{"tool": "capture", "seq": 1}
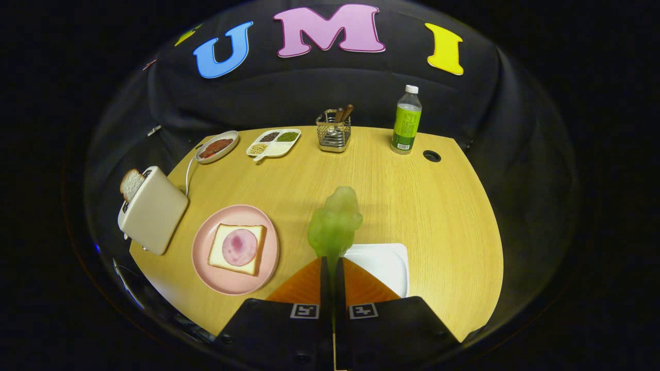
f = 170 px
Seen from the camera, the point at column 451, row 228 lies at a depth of 27 cm.
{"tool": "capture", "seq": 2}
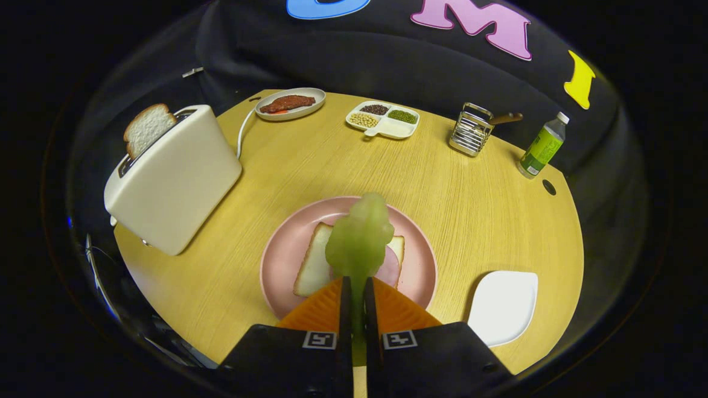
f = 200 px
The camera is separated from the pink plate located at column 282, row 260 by 22 cm.
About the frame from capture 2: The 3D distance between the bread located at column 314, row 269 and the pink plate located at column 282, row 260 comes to 4 cm.
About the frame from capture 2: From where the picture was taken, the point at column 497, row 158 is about 39 cm away.
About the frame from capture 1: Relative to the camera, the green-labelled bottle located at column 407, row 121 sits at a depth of 34 cm.
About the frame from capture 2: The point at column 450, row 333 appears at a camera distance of 6 cm.
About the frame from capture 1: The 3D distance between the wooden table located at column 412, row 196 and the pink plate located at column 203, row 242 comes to 46 cm.
